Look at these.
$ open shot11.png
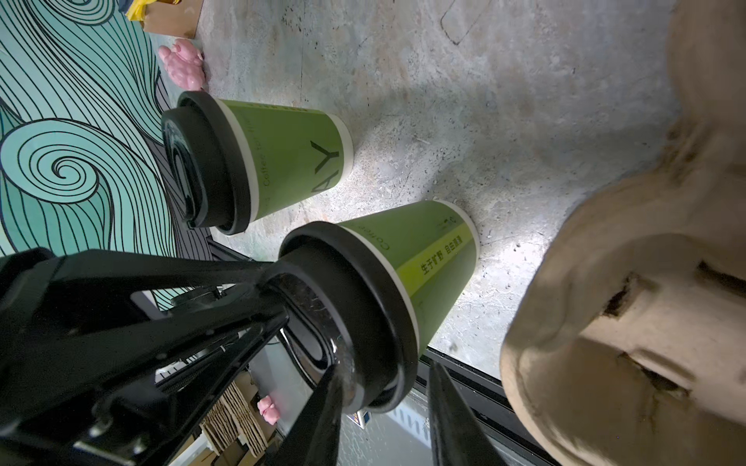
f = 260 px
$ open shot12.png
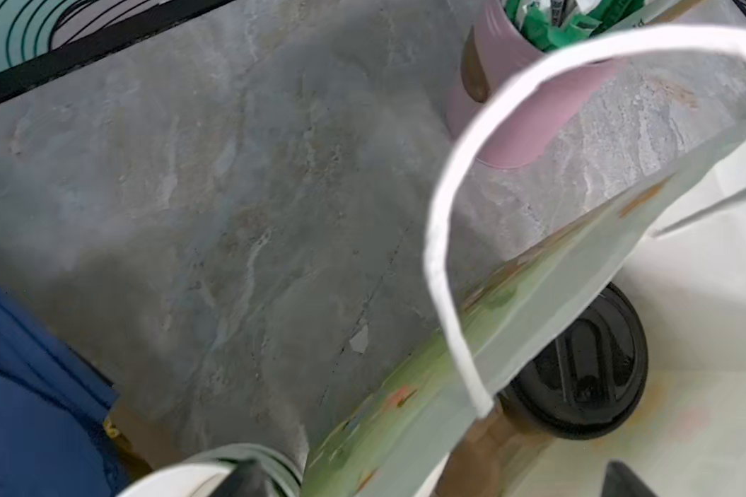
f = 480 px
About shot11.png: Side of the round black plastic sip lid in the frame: left.
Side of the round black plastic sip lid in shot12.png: right.
